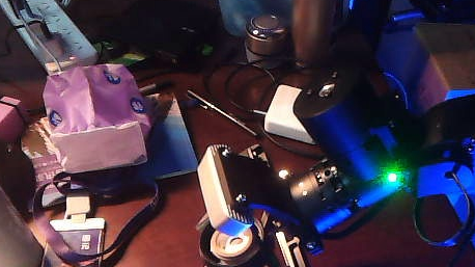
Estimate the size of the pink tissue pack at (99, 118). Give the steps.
True size ≈ 13.8 cm
Opposite edges: (92, 65), (106, 167)
Apparent size = √((106 − 92)² + (167 − 65)²) = 103 px
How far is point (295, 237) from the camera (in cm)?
41.4
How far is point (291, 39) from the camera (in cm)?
73.8
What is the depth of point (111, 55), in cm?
74.2
